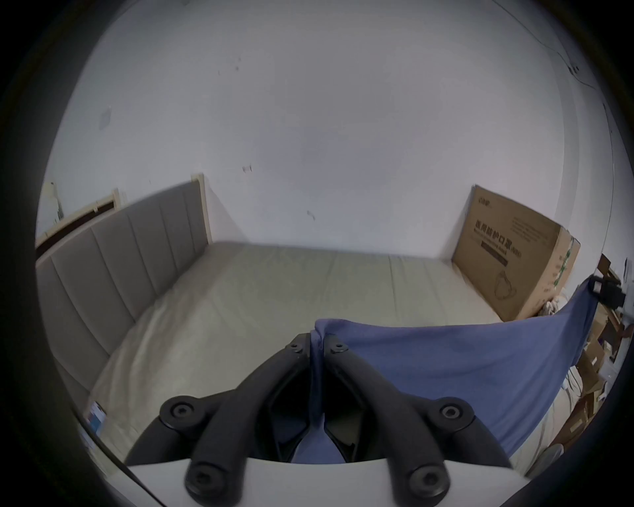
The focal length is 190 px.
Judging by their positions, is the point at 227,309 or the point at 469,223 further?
the point at 469,223

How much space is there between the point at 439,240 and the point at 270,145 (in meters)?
1.078

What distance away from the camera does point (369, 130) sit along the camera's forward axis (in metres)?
0.728

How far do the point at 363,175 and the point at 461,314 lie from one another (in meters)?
0.764

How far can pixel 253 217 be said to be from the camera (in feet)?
3.111

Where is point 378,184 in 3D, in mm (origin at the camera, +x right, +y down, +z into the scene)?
(302, -344, 854)

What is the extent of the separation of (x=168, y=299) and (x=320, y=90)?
1085 millimetres

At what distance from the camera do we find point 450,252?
101.9 cm

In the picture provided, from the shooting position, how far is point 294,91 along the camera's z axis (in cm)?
64.3

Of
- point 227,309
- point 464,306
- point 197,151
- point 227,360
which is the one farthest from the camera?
point 197,151

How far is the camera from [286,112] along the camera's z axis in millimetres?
696

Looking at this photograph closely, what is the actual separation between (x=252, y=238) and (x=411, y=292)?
85.0 cm

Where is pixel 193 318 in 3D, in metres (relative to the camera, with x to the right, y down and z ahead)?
(-0.404, 0.208, 0.500)

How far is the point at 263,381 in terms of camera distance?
0.062m

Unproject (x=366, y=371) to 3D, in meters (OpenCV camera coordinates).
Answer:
(0.021, 0.050, 0.068)

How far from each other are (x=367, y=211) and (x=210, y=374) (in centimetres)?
92.9

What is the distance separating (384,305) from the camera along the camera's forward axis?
0.636 meters

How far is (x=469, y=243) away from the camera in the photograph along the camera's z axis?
0.863 meters

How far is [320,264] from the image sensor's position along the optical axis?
861 millimetres

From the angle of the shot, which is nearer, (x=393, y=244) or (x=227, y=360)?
(x=227, y=360)

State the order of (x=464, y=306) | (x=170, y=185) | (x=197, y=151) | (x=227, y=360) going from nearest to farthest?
(x=227, y=360) → (x=464, y=306) → (x=197, y=151) → (x=170, y=185)

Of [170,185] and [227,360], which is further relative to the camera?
[170,185]

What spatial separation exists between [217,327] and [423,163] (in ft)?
3.689
